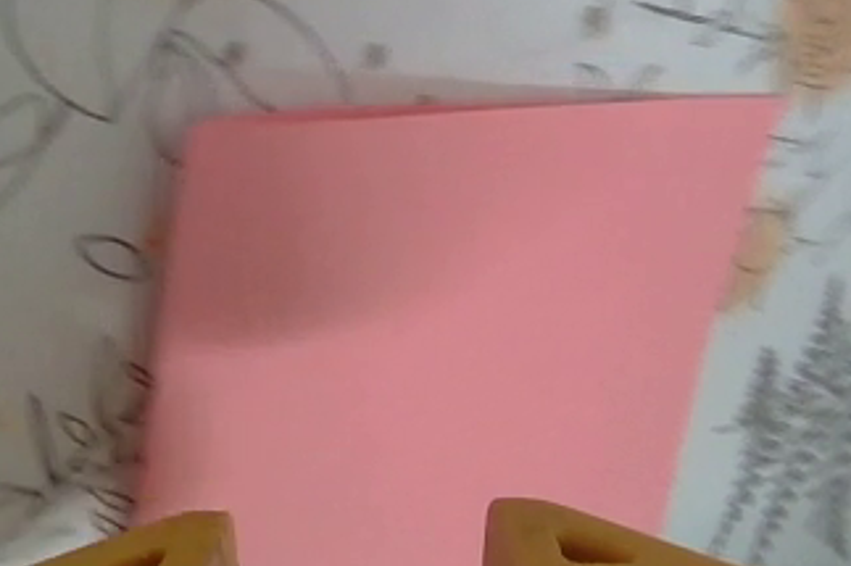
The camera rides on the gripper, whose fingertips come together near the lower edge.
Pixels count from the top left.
1. Exercise: find the lateral displacement from the fingertips to the pink paper at (436, 311). In mm, please.
right by 9 millimeters
2. Seen from my wrist camera, is the pink paper at (436, 311) above or below my line, and how far? In mm, please.
up by 6 millimeters
3. How far is the pink paper at (436, 311) beyond where the jaws currently end, along the gripper axis?
Options: 17 millimeters | 31 millimeters
31 millimeters
